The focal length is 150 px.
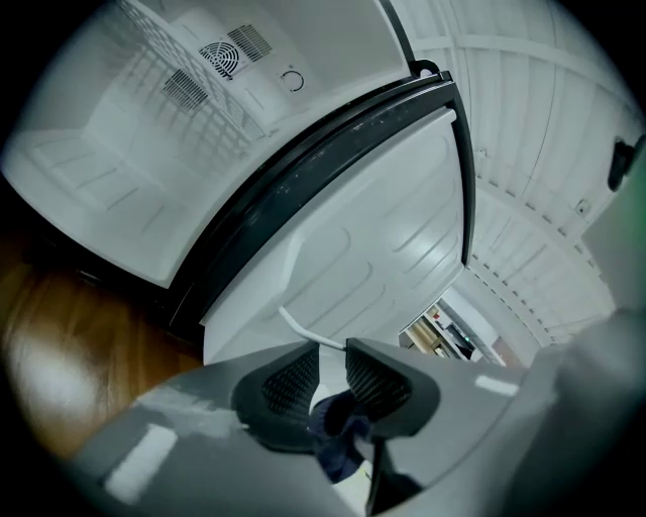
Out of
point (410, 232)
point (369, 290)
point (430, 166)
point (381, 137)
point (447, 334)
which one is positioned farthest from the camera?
point (447, 334)

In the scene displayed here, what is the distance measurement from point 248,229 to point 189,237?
3.51 inches

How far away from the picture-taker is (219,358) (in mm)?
115

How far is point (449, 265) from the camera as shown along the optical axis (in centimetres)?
28.5

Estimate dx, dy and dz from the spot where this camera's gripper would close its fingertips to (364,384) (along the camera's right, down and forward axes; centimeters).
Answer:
(1.5, 2.4, -2.9)

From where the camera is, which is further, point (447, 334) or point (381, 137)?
point (447, 334)

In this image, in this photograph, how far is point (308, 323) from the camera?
208mm

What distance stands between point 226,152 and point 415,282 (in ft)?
1.444

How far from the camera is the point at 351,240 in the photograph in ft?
0.525

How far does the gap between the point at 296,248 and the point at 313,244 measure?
3.7cm

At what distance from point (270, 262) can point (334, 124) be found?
0.118 metres

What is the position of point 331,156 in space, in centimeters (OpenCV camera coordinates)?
(0.2, -7.8, 9.8)

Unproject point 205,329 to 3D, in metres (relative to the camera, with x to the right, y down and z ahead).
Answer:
(-0.132, 0.072, 0.130)

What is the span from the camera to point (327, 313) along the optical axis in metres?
0.210

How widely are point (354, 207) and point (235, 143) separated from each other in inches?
11.32

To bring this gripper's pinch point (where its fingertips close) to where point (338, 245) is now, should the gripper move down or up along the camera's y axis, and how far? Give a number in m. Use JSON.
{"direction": "up", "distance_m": 0.071}

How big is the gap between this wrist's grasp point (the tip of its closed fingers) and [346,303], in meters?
0.104

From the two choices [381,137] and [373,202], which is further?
[373,202]

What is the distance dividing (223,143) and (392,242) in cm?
35.0

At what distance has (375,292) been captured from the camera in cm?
22.5

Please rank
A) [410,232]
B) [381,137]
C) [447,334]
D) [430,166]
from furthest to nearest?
[447,334], [410,232], [430,166], [381,137]

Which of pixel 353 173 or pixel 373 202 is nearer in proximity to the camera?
pixel 353 173

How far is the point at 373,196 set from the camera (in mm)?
141

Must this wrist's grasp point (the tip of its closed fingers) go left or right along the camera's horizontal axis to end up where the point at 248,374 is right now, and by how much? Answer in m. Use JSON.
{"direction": "left", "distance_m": 0.044}

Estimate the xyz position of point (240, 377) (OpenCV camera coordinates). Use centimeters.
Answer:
(-3.8, 4.9, 5.1)

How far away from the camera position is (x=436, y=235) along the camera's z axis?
0.214 metres

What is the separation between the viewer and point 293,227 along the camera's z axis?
11.4 cm
